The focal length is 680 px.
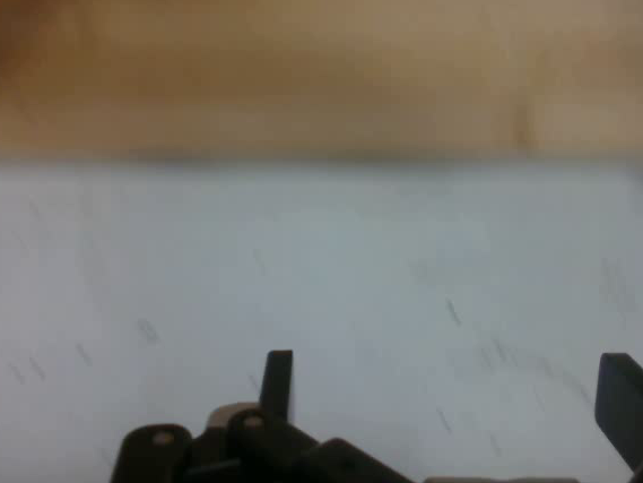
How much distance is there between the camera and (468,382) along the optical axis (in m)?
0.309

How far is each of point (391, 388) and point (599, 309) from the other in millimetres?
99

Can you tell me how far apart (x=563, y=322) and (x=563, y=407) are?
0.125ft

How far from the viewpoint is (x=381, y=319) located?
0.311 metres

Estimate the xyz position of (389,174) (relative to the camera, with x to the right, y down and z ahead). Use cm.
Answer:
(3.1, -3.0, 31.0)

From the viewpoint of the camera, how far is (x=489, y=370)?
1.011 feet

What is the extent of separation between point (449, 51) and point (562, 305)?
12.3 centimetres

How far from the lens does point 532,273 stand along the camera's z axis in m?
0.306

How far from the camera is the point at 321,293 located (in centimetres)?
31.3

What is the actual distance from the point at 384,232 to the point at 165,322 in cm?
11.0

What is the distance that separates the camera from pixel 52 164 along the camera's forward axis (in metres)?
0.318

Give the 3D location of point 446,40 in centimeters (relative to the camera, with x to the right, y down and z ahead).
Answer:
(5.5, -8.8, 30.0)

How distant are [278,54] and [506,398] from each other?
185mm

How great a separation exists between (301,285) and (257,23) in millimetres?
118

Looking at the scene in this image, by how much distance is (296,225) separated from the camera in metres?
0.313

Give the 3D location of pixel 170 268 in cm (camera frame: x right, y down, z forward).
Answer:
(-7.0, 1.3, 31.7)

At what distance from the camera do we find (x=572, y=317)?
30.6 cm

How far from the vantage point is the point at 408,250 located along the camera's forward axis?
0.310m
